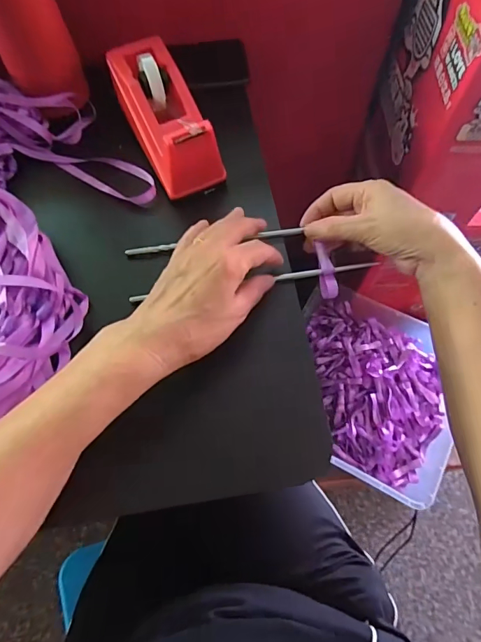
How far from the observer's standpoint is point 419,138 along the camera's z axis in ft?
1.637

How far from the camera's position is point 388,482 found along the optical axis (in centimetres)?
68.1

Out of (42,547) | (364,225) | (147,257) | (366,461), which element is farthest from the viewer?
(42,547)

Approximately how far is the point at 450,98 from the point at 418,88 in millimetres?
97

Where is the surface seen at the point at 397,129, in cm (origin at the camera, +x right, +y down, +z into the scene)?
(21.0, -25.7, 55.8)

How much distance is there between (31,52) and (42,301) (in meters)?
0.260

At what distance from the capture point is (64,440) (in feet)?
0.862

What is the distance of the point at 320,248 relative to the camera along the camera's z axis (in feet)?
1.268

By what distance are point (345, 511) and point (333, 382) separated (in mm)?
467

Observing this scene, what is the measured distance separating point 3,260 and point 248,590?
39.4 centimetres

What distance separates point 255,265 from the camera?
1.073 feet

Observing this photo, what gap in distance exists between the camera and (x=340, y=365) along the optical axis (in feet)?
2.416

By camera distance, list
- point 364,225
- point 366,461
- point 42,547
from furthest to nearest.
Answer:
point 42,547
point 366,461
point 364,225

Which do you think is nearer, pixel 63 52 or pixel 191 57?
pixel 63 52

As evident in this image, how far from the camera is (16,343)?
12.79 inches

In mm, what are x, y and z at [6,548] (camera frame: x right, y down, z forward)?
(-141, 138, 252)

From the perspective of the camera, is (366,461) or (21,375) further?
(366,461)

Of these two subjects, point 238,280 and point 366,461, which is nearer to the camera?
point 238,280

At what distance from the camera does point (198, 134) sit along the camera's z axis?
36.7cm

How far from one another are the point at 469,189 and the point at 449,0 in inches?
8.00

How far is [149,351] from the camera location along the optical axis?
0.273 m

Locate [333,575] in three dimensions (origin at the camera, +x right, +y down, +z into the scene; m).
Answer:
(0.097, 0.264, 0.432)

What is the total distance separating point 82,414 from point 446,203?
0.513 metres
